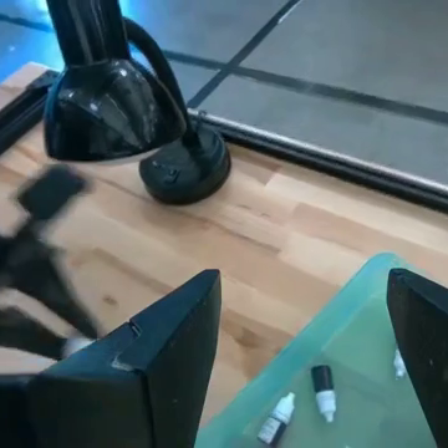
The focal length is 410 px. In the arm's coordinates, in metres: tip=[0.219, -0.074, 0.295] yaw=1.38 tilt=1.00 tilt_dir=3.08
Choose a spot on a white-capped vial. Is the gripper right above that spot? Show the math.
White-capped vial: at (321, 371)
Where the gripper would land: (356, 446)
Gap right in the picture ≈ -0.025 m
Gap up in the picture ≈ 0.063 m
Picture right, in the arm's axes = (cos(yaw), sin(yaw)) = (cos(1.38), sin(1.38)) = (0.190, 0.982)
Picture up, in the arm's axes = (-sin(yaw), cos(yaw)) = (-0.982, 0.190)
Move = gap right * picture right + gap up * picture up = -0.025 * (0.190, 0.982) + 0.063 * (-0.982, 0.190) = (-0.067, -0.013) m
New position = tip + move = (0.219, -0.074) + (-0.067, -0.013) = (0.152, -0.087) m
Length of the move = sqrt((-0.067)^2 + (-0.013)^2) = 0.068 m
Lined up (within 0.02 m)? 0.068 >= 0.02, so no
